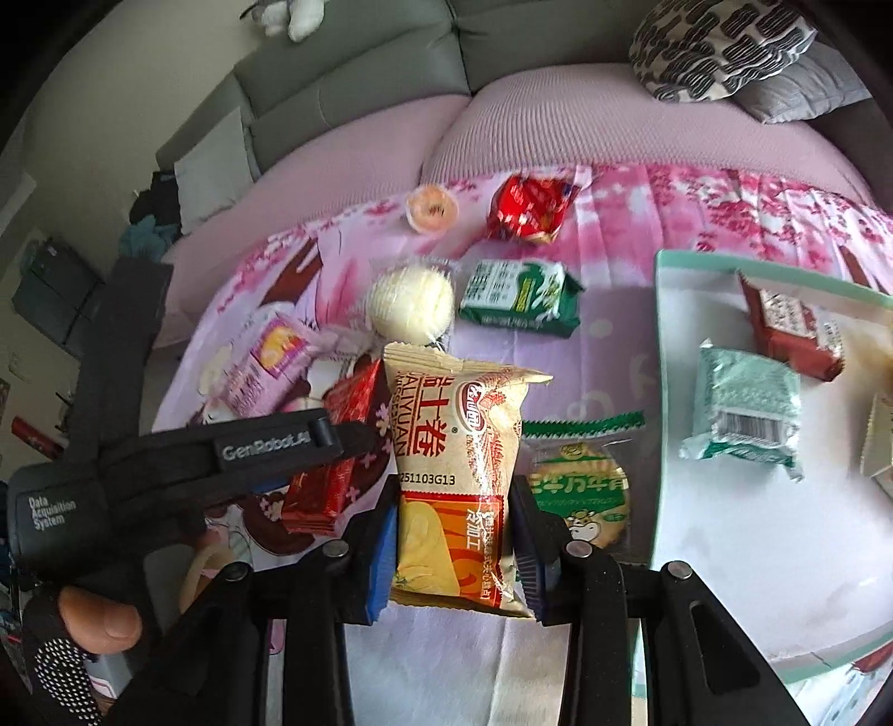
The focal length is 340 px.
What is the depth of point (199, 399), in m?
0.311
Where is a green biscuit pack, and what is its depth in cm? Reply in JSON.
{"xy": [507, 293], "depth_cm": 19.8}
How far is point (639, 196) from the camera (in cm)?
22.9
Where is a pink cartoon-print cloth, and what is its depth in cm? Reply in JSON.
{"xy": [317, 268], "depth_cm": 32.6}
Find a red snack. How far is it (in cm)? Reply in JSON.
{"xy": [528, 208], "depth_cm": 21.3}
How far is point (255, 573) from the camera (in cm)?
6.8
